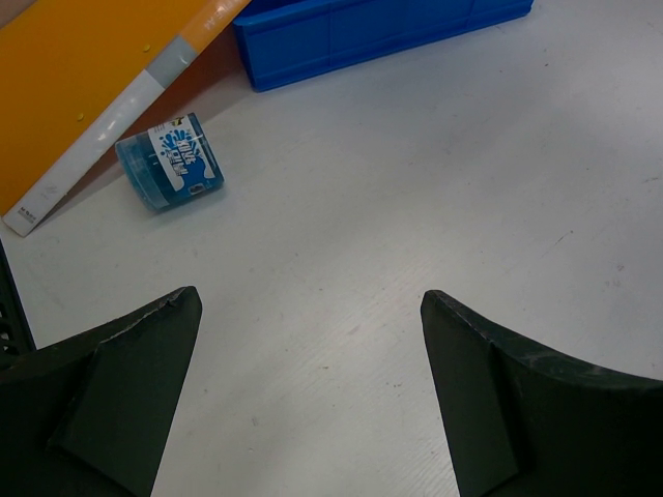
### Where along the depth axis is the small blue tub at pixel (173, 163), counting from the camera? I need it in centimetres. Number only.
32.8

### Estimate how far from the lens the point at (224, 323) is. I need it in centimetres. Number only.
33.3

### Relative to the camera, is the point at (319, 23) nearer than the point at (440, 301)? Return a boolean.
false

